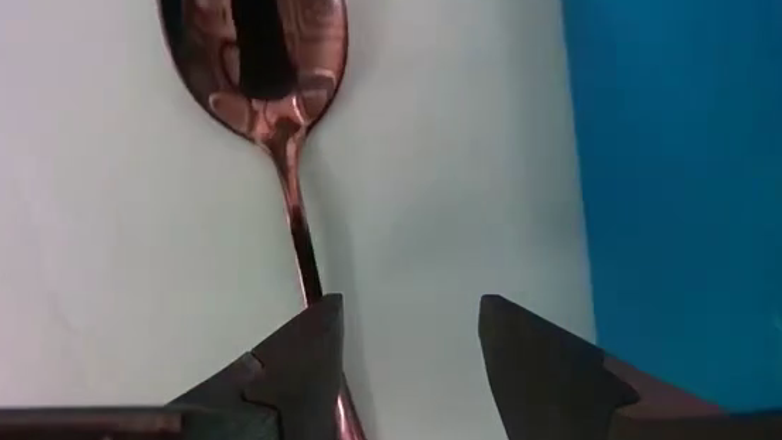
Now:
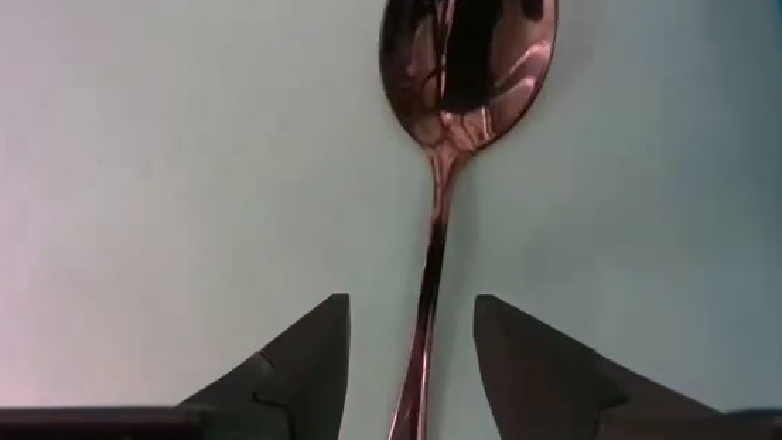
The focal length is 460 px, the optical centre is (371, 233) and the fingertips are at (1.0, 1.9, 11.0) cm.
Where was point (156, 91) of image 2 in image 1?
out of view
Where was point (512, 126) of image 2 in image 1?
[327, 108]
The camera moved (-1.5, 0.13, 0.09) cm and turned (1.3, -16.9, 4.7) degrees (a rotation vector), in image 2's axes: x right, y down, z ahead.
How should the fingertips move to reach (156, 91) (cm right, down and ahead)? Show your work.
In image 1: out of view, so can't triangulate
Depth ≈ 12.5 cm
Right of the camera = (x − centre x) × depth ÷ focal length = (156 − 371) × 12.5 ÷ 460 = -5.8 cm
Down from the camera = (y − centre y) × depth ÷ focal length = (91 − 233) × 12.5 ÷ 460 = -3.9 cm
From the fingertips = (right, down, depth) − fingertips = (-5.8, -3.9, 12.5) − (1.0, 1.9, 11.0) = (-6.8, -5.8, 1.5) cm
Between the fingers? no
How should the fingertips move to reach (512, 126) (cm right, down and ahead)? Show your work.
In image 1: (327, 108)
Lens distortion: small
Without the rotation = (327, 108) rotated by (-1.3, 16.9, -4.7) degrees = (454, 116)
Disparity in x = 454 − 512 = -58 px
Pixels from centre = 454 − 371 = 83 px
Depth = (focal length × move right − pixels from centre × move ahead) ÷ disparity = (460 × (-1.5) − 83 × 0.09) ÷ (-58) = (-690 − 7.47) ÷ (-58) = -697.47 ÷ (-58) = 12.0 cm
Right of the camera = (x − centre x) × depth ÷ focal length = (512 − 371) × 12.0 ÷ 460 = 3.7 cm
Down from the camera = (y − centre y) × depth ÷ focal length = (126 − 233) × 12.0 ÷ 460 = -2.8 cm
From the fingertips = (right, down, depth) − fingertips = (3.7, -2.8, 12.0) − (1.0, 1.9, 11.0) = (2.7, -4.7, 1.0) cm
Between the fingers? no
